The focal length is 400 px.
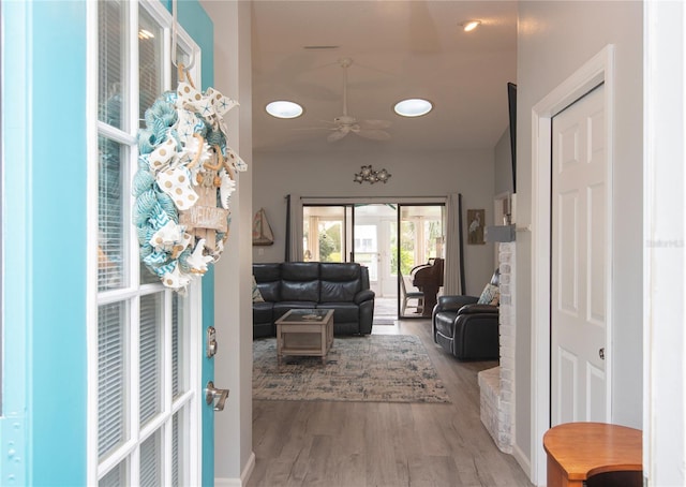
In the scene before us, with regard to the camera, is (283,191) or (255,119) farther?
(283,191)

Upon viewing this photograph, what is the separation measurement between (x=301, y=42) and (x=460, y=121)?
3.09 m

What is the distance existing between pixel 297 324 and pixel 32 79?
4.12 metres

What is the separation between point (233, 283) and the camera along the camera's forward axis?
2188 millimetres

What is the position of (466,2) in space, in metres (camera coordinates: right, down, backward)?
(1.00, -1.94, -3.23)

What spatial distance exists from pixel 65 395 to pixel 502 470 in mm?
2531

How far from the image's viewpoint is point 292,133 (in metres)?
6.57

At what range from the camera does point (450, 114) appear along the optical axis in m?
5.86

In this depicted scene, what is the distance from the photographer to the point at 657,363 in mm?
482

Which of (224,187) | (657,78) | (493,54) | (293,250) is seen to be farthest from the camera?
(293,250)

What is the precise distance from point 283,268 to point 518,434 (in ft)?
14.7

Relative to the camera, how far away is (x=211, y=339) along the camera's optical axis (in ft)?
3.93

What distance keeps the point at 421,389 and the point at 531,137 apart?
245 cm

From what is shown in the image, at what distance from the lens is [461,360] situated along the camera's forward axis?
468cm

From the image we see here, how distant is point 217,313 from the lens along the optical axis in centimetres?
220

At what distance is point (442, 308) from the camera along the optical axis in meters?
5.22

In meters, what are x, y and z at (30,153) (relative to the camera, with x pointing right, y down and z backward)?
(-0.41, -0.12, -0.53)

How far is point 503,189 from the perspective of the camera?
660cm

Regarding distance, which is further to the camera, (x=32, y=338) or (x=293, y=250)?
(x=293, y=250)

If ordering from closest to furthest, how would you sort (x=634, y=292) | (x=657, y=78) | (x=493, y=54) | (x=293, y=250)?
(x=657, y=78), (x=634, y=292), (x=493, y=54), (x=293, y=250)

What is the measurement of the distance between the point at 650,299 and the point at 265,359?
4587mm

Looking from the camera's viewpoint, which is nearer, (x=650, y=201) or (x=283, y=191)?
(x=650, y=201)

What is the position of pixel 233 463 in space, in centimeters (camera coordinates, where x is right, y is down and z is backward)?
(-60, 120, -219)
